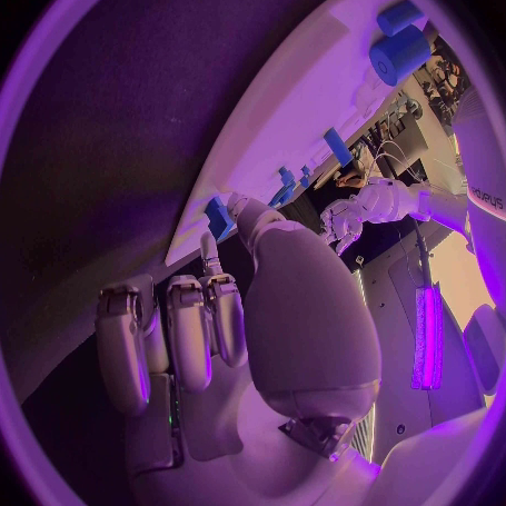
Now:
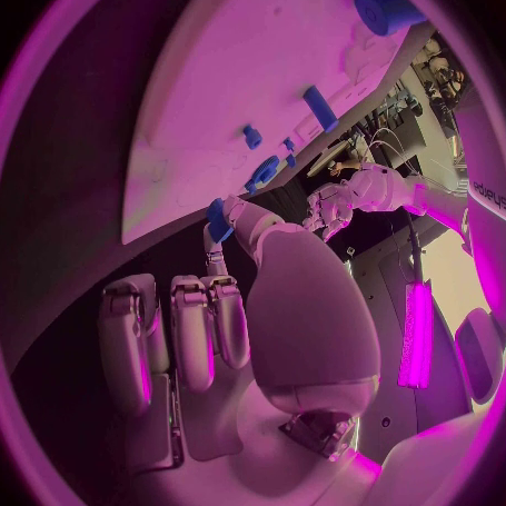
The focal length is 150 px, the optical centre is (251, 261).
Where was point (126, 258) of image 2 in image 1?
[161, 278]
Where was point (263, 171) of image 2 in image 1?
[282, 195]
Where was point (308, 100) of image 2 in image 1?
[327, 139]
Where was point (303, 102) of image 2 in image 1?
[323, 141]
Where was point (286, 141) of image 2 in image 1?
[303, 168]
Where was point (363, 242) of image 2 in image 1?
[371, 250]
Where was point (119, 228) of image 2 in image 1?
[166, 252]
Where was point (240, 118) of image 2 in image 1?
[280, 163]
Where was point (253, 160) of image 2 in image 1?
[276, 187]
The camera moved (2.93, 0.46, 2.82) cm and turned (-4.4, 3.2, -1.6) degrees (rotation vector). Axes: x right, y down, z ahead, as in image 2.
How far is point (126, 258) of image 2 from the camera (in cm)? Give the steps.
In image 1: (161, 278)
Lens distortion: too large to triangulate
Estimated depth ~ 17.1 cm
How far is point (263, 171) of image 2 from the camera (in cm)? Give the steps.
In image 1: (282, 195)
Lens distortion: too large to triangulate
Estimated depth ~ 25.4 cm
